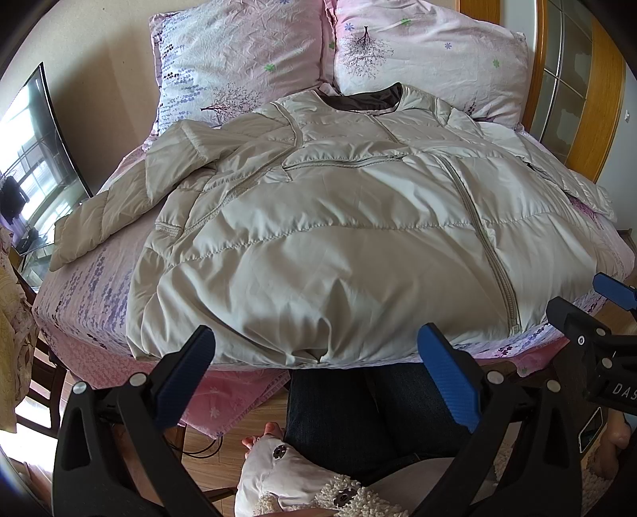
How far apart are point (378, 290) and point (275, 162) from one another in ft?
0.590

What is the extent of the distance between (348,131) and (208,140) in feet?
0.729

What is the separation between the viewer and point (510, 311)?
0.146m

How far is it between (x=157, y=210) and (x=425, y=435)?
0.495 metres

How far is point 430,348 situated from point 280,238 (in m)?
0.118

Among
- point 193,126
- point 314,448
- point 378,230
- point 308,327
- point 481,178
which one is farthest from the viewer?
point 193,126

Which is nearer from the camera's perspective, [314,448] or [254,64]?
[314,448]

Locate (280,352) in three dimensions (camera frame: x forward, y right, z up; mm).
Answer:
(128, -20, -52)

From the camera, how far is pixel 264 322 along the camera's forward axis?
0.134 metres

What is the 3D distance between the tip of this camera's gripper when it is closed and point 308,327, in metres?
0.006

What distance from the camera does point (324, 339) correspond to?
0.424 feet

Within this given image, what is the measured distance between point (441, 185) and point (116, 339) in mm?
365

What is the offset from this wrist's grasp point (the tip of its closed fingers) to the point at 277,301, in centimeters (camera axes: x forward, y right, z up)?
(0.9, -2.3, 1.0)

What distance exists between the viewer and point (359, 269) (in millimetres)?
151

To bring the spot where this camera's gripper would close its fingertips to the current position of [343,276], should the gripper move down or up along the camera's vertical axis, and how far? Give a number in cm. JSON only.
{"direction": "up", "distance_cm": 2.4}

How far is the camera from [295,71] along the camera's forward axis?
42.8cm

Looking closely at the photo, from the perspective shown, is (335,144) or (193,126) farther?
(193,126)

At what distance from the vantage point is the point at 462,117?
40.1cm

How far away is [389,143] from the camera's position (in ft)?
0.841

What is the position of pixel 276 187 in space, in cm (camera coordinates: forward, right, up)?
(20.1, -3.5, 6.1)

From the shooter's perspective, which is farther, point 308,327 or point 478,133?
point 478,133

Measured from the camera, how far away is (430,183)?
8.05 inches

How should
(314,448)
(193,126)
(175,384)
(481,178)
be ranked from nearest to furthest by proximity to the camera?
(175,384) → (481,178) → (314,448) → (193,126)

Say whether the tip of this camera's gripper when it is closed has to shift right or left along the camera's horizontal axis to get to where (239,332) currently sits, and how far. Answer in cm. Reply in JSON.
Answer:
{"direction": "left", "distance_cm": 4.6}

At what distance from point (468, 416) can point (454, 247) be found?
0.143 meters

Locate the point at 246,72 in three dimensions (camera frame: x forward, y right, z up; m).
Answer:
(0.402, -0.156, 0.410)

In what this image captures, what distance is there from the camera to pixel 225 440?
666 mm
